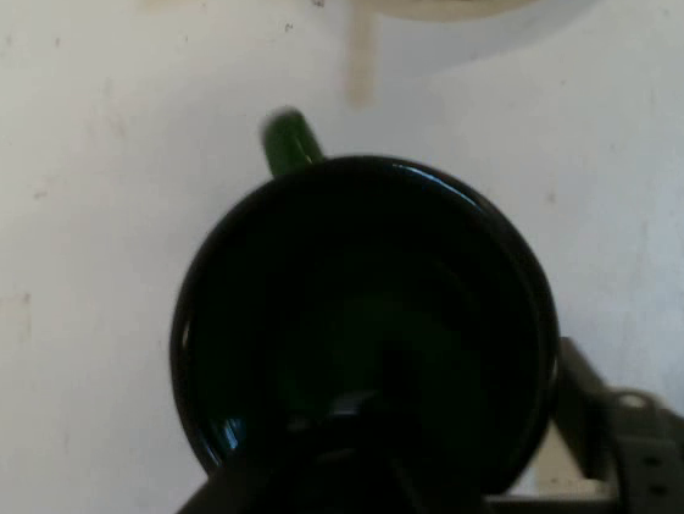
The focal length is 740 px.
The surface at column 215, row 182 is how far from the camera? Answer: Roughly 28.7 centimetres.
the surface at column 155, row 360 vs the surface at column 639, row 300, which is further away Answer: The surface at column 155, row 360.
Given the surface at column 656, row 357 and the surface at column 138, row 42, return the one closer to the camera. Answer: The surface at column 656, row 357.
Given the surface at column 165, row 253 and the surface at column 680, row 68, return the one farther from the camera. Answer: The surface at column 165, row 253.
